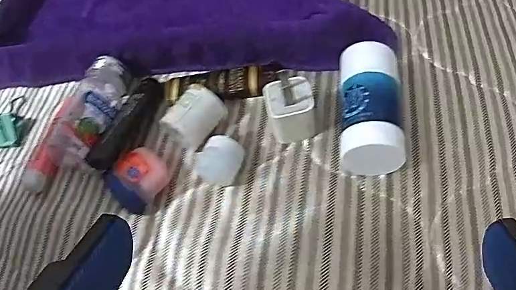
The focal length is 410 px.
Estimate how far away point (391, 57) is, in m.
0.251
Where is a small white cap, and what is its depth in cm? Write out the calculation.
Position in the image: (372, 148)
Edges: (340, 148), (405, 148)
Size in pixels = 405 − 340 = 65 px
Real size ≈ 3.5 cm
Distance = focal length × real size / size in pixels = 410 × 3.5 / 65 = 22.1 cm
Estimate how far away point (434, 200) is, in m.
0.220
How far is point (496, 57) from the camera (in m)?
0.285
